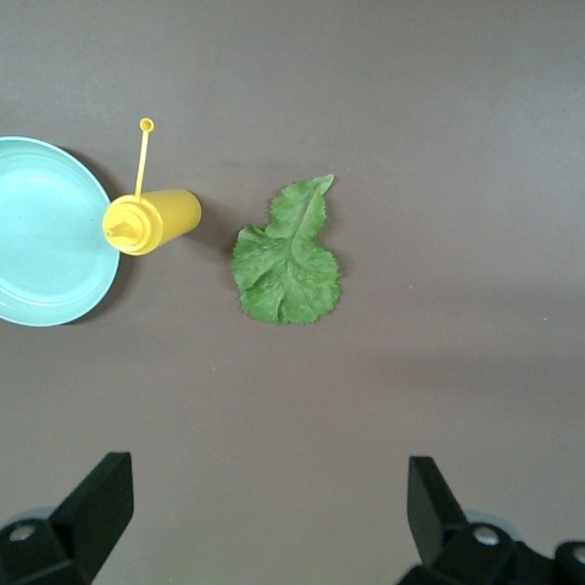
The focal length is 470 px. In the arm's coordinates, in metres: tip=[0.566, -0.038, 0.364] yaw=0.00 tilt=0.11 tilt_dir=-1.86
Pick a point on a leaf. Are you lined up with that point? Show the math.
Leaf: pixel (287, 274)
Going straight down, the gripper lands at: (301, 278)
Offset right in the image ≈ -0.016 m
Offset up in the image ≈ 0.004 m
Image right, in the arm's axes = (cos(yaw), sin(yaw)) = (cos(0.00), sin(0.00)) = (1.000, 0.000)
Image up, in the arm's axes = (-sin(yaw), cos(yaw)) = (0.000, 1.000)
Move = offset right × image right + offset up × image up = -0.016 × (1.000, 0.000) + 0.004 × (0.000, 1.000) = (-0.016, 0.004) m
Target = tip + move = (0.566, -0.038) + (-0.016, 0.004) = (0.550, -0.034) m
Length of the move = √((-0.016)² + 0.004²) = 0.016 m
Lined up (within 0.02 m)? 0.016 < 0.02, so yes
